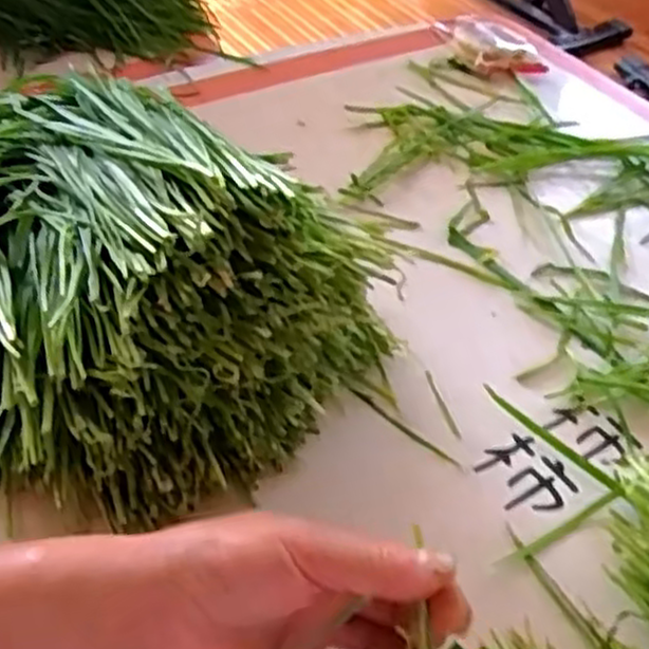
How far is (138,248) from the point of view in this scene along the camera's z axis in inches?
14.44

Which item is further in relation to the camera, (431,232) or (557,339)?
(431,232)

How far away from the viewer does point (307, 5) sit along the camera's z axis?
231.9 centimetres

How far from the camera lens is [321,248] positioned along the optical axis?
1.300ft

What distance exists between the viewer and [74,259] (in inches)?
14.93

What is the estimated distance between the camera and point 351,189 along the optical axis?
1.965ft

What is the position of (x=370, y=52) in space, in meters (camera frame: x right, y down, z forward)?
(0.043, -0.262, 0.775)

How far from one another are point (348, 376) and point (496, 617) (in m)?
0.153

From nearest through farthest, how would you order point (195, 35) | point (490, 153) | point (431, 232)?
1. point (431, 232)
2. point (490, 153)
3. point (195, 35)

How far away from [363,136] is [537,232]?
15.9 cm

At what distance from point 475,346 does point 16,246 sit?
11.15 inches

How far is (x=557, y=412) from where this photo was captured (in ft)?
1.618

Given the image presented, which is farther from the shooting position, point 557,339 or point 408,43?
point 408,43

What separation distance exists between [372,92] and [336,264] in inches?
14.07

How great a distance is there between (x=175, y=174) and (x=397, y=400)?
0.629 feet

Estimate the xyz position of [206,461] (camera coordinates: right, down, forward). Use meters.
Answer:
(-0.058, 0.067, 0.385)

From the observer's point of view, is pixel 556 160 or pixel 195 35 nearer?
pixel 556 160

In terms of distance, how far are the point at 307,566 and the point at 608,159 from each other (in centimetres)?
51.0

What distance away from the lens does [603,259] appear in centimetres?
60.1

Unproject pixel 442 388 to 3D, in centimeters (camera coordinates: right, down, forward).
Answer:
(6.9, 3.8, 48.8)

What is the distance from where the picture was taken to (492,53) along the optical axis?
2.532ft

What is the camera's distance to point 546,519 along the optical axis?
440mm

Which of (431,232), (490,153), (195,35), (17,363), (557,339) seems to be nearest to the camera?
(17,363)
